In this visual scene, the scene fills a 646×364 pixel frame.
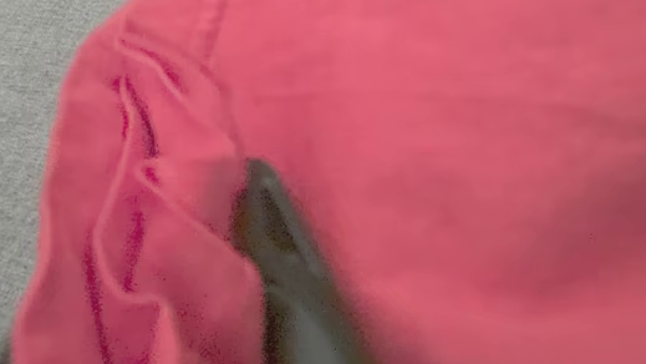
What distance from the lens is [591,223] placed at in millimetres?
100

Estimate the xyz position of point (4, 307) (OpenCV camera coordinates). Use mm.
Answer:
(-71, 29, 130)

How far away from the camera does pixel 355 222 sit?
10.7cm

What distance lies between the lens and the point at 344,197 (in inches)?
4.31

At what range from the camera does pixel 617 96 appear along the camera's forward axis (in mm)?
105

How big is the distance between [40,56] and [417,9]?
0.379 ft

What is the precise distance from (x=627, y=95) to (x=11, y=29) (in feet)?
0.555

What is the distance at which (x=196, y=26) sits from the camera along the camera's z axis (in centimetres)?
12.7

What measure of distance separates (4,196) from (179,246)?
8.8cm

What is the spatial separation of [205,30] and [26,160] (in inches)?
2.56

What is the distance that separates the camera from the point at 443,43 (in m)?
0.116

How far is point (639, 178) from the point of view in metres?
0.100

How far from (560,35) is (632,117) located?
0.059 feet

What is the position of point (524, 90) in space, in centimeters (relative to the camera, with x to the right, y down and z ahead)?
(3.2, -1.5, 10.9)

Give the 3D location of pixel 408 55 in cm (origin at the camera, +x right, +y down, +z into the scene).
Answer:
(1.5, -2.3, 11.7)

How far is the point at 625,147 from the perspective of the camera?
101 mm

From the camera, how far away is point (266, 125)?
4.59 inches
